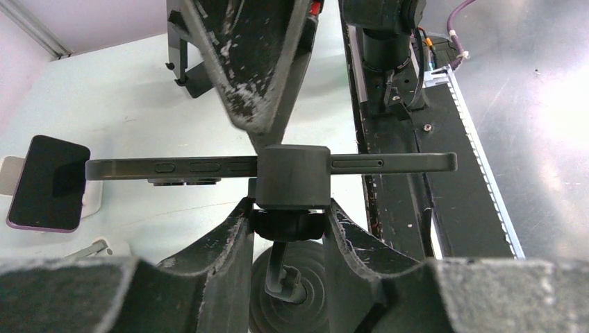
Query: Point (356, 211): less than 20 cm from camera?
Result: no
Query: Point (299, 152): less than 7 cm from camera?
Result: no
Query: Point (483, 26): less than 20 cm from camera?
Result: no
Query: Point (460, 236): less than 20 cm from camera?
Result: no
